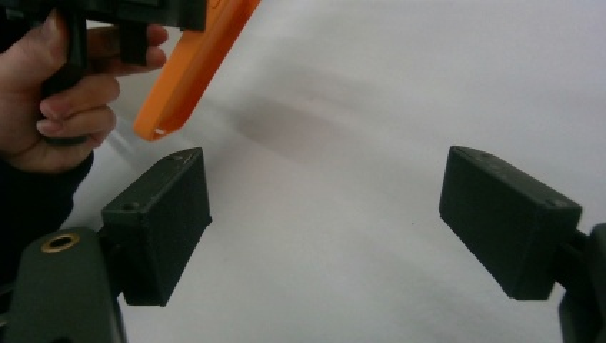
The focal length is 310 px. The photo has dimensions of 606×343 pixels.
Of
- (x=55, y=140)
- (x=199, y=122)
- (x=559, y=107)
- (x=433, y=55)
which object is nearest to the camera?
(x=559, y=107)

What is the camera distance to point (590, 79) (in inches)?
6.94

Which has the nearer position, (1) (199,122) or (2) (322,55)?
(2) (322,55)

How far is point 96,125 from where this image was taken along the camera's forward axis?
8.28 inches

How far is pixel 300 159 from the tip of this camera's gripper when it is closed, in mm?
128

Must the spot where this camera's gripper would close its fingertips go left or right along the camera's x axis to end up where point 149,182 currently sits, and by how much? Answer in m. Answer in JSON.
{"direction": "left", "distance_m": 0.048}

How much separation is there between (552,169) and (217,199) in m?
0.224

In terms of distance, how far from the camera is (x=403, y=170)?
0.198 metres

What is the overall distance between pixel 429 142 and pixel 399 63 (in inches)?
3.13

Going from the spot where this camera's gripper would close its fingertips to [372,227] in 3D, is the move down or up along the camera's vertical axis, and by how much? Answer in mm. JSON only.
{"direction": "down", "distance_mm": 28}

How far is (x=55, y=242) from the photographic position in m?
0.067

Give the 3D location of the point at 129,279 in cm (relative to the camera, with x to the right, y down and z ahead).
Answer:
(-4.0, 2.5, 7.2)

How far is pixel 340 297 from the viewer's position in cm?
17.7

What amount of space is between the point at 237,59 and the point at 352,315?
0.291 metres

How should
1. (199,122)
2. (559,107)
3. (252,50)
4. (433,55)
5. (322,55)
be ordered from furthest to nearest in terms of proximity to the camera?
1. (252,50)
2. (199,122)
3. (322,55)
4. (433,55)
5. (559,107)

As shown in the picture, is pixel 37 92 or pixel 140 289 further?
pixel 37 92

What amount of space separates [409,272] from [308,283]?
0.060 m

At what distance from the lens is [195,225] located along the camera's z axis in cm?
9.3

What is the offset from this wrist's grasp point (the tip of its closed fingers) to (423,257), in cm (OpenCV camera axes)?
(5.7, 4.1, 5.6)

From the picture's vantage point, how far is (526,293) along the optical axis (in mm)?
74

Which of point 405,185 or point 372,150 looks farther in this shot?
point 372,150

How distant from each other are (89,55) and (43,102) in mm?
52

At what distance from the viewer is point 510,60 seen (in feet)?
0.667

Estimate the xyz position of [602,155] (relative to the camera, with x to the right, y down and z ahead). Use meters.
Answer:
(0.151, -0.008, 0.156)

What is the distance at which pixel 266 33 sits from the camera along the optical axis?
13.80 inches

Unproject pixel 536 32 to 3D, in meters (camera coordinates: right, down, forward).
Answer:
(0.156, -0.093, 0.205)

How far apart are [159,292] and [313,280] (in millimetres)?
128
